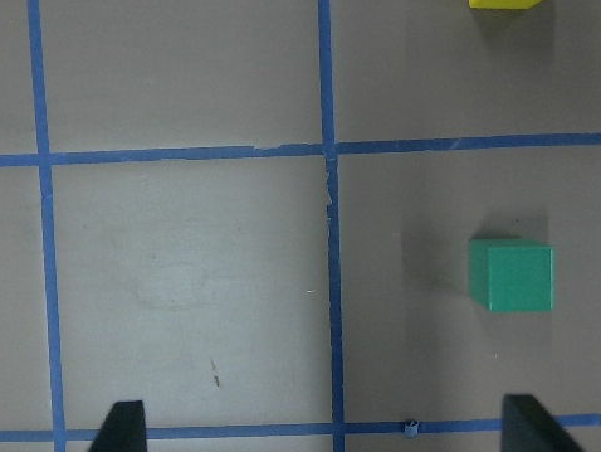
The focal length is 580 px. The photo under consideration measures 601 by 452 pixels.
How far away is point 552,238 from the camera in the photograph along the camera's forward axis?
49.4 centimetres

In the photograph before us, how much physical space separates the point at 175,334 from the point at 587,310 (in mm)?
347

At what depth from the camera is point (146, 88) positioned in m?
0.47

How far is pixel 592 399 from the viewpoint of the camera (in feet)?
1.67

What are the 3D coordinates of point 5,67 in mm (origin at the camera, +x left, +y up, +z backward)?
(244, 131, -467)

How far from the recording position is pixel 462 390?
1.662ft

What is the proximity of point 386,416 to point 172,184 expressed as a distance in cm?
26.7

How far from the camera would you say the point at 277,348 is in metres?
0.50

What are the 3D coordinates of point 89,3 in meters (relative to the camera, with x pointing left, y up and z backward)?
(0.173, 0.182, -0.464)

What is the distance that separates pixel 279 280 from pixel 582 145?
27.3cm

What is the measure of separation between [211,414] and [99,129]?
260mm

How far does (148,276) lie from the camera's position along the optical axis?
1.606 ft

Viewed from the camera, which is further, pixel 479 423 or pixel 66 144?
pixel 479 423

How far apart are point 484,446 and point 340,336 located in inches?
6.12

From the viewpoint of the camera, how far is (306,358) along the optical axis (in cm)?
50.0

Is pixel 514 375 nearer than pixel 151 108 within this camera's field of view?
No

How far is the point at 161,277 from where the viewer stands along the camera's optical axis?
0.49m

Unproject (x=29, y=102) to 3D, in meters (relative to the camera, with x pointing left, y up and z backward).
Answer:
(0.225, 0.102, -0.471)

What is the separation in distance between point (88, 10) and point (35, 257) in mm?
210

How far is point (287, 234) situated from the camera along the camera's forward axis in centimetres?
48.9

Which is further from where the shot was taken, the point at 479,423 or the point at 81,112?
the point at 479,423
